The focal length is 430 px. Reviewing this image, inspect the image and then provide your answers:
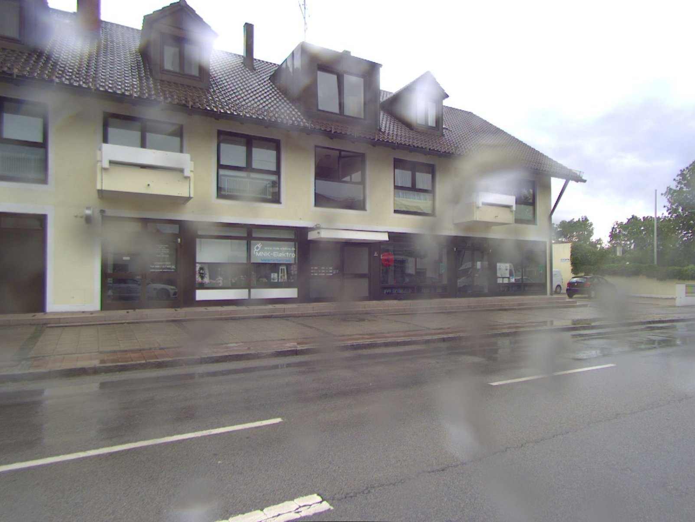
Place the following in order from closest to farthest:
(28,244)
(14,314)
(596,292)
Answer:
(14,314) < (28,244) < (596,292)

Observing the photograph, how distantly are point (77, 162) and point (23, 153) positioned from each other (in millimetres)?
1292

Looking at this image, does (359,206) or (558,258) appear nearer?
(359,206)

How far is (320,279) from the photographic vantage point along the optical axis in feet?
51.7

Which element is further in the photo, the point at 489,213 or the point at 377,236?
the point at 489,213

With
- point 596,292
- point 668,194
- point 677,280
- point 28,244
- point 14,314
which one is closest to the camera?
point 14,314

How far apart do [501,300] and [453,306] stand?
3187mm

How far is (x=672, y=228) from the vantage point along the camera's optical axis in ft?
106

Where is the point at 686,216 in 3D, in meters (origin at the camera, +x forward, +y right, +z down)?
(32.08, 25.25, -3.18)

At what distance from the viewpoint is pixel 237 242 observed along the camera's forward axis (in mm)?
14483

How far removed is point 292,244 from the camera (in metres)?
15.4

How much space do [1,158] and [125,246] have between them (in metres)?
8.47

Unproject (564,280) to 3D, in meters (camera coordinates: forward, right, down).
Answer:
(29.18, 14.77, 1.31)

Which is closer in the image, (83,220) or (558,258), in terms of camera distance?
(83,220)

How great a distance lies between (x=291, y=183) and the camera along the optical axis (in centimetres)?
1515

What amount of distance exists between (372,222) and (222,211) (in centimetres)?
579

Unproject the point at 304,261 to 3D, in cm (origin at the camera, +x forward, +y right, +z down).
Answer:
(1540, -154, 3)

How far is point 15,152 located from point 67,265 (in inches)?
125

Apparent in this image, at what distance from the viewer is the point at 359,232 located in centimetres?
1524

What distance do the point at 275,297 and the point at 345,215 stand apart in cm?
405

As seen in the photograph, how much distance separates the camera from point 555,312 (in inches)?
623

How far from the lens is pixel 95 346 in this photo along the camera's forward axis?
12030 millimetres

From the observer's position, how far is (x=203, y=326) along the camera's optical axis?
34.9ft
